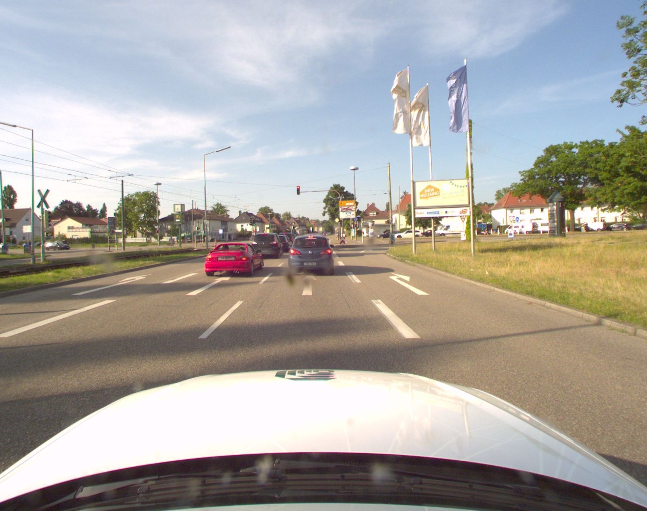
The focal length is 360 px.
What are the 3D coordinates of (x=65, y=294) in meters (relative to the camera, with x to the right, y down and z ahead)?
(-6.69, 1.00, 8.97)

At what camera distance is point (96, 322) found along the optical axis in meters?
6.14

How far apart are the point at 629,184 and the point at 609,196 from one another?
14.9ft

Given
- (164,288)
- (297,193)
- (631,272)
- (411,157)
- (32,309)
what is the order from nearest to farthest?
(32,309) < (164,288) < (631,272) < (411,157) < (297,193)

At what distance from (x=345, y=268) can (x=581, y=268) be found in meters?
8.68

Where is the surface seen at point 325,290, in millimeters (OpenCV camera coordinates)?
(12, 902, 9725)

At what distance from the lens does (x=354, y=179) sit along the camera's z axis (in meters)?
60.1

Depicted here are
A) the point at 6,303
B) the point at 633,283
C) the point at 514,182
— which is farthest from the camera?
the point at 514,182

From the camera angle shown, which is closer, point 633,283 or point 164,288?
point 164,288

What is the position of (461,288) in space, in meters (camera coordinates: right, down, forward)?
(3.65, 0.86, 10.03)

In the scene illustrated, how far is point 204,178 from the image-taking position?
98.3 feet

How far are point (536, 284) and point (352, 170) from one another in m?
53.3

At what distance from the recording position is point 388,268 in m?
15.6

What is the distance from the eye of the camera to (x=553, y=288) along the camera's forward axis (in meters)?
8.98

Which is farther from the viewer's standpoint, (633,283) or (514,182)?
(514,182)

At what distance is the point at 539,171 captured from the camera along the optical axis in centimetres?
5545

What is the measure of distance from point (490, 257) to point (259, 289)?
45.7 feet

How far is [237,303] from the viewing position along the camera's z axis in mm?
7864

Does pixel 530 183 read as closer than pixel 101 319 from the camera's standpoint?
No

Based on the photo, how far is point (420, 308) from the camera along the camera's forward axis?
296 inches

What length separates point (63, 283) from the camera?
1088 centimetres

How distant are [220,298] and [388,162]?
39246 millimetres

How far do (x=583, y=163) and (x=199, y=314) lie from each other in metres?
63.8
